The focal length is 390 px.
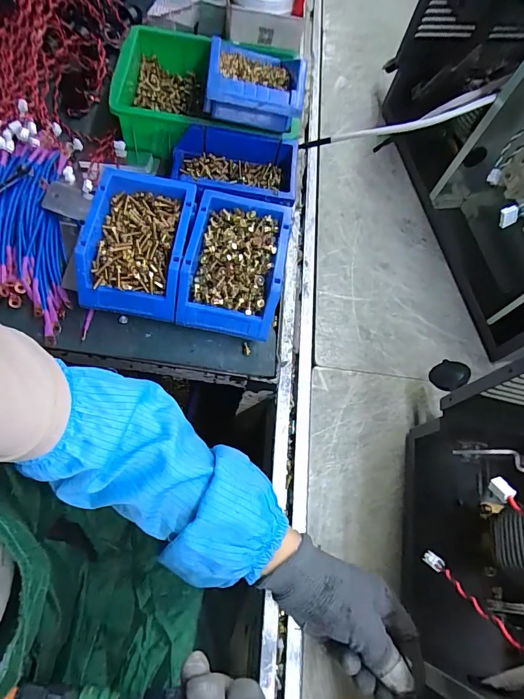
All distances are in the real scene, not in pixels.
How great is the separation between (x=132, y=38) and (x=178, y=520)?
0.631 m

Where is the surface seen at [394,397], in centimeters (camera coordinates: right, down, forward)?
(16.1, 5.9, 48.5)

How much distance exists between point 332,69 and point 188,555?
81.0cm

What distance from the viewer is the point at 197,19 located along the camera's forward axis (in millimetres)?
599

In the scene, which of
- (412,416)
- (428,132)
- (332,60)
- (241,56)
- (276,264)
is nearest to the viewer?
(276,264)

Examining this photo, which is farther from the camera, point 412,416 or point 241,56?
point 241,56

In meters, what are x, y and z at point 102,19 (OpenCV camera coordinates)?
(-0.238, -0.488, 0.580)

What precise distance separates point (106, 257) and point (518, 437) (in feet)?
1.581

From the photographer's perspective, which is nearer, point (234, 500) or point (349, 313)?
point (234, 500)

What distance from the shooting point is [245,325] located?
1.422 ft

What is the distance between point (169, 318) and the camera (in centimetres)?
43.3

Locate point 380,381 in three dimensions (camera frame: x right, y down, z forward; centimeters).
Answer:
(14.5, 4.1, 49.1)

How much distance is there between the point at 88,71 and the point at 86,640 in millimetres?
728

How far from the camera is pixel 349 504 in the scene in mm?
425

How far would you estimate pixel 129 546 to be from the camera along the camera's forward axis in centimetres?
44.2

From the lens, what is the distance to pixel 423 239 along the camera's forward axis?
59.2 cm

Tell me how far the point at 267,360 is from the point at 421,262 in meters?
0.281

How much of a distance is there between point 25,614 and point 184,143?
0.510 m

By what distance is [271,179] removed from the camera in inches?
20.02

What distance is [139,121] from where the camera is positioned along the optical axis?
0.488m

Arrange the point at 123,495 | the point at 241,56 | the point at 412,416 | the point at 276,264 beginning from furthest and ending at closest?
the point at 241,56, the point at 412,416, the point at 276,264, the point at 123,495

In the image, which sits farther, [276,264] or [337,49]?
[337,49]

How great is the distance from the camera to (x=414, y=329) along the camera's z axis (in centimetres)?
52.2
